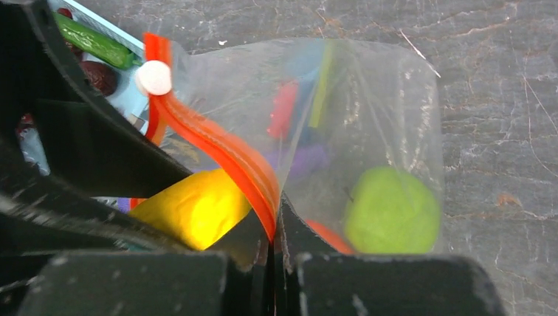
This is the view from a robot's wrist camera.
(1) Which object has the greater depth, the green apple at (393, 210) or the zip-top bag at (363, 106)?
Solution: I'd go with the zip-top bag.
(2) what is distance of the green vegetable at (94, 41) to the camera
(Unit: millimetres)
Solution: Its depth is about 396 millimetres.
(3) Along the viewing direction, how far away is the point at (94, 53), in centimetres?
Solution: It's about 39.9 centimetres away.
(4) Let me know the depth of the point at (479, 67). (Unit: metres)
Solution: Depth: 0.319 metres.
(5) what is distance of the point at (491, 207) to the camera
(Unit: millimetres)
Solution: Approximately 295 millimetres.
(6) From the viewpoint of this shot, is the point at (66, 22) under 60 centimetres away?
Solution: Yes
